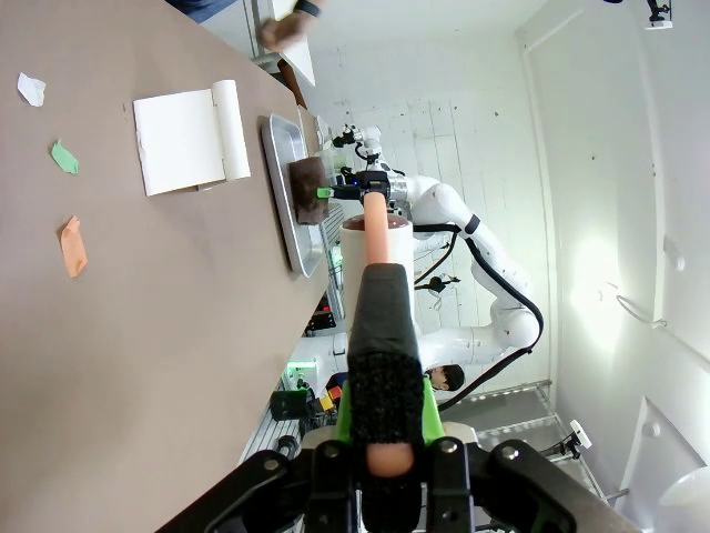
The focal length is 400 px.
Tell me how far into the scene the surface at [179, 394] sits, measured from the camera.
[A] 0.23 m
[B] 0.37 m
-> [B]
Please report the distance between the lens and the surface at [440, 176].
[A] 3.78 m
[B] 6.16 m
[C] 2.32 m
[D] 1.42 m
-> [A]
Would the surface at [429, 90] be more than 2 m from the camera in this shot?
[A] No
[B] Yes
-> [B]
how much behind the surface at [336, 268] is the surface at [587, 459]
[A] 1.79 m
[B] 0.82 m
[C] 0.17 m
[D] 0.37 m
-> [B]
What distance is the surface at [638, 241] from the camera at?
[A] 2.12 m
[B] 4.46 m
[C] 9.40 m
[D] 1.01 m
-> [A]
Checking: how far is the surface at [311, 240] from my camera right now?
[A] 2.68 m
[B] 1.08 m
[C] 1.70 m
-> [B]
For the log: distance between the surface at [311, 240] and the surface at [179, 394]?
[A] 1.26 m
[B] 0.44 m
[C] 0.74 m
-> [C]
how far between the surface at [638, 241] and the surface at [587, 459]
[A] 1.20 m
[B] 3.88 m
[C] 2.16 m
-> [C]
